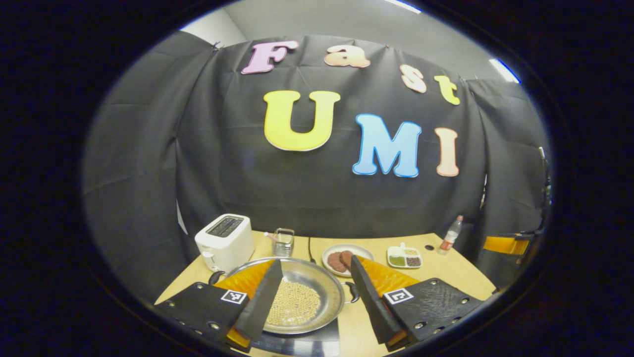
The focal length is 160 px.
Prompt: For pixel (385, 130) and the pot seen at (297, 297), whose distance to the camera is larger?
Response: pixel (385, 130)

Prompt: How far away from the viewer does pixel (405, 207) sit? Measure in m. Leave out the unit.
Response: 0.755

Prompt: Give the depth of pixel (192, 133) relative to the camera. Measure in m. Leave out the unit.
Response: 0.630

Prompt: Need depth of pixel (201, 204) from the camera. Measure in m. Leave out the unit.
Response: 0.709

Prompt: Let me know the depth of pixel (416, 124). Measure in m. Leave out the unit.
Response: 0.669

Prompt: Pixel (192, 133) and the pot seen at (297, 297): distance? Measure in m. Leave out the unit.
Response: 0.960

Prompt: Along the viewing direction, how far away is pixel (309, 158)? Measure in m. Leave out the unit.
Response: 0.692

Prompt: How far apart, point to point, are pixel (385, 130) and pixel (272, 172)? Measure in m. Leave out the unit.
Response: 0.581

